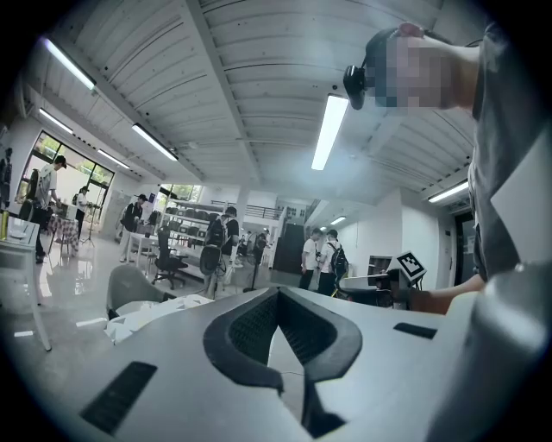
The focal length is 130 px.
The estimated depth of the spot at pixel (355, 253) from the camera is 374.1 centimetres.
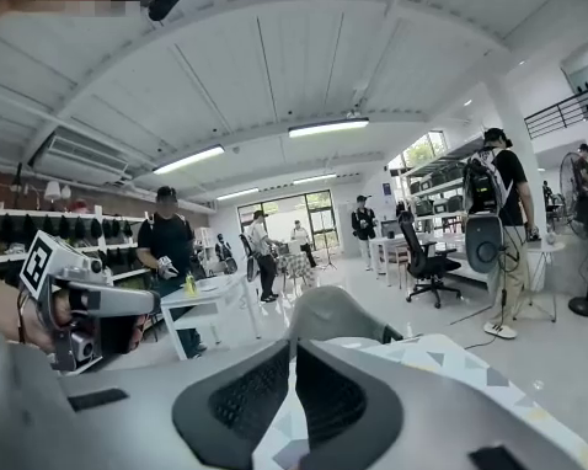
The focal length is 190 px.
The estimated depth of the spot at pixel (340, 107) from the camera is 256.4 centimetres.
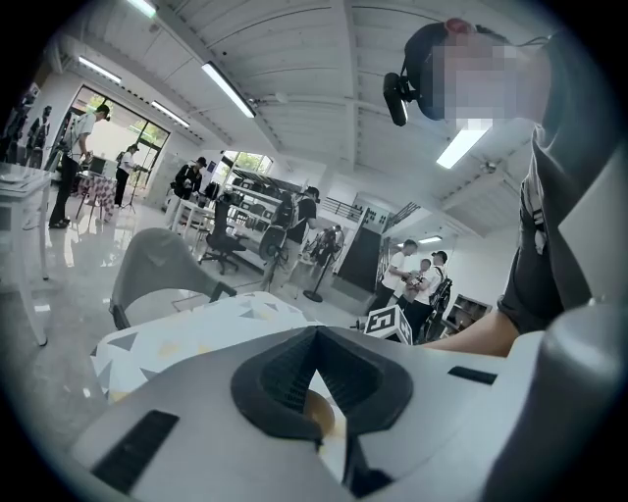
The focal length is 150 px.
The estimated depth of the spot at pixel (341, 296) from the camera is 327.9 centimetres.
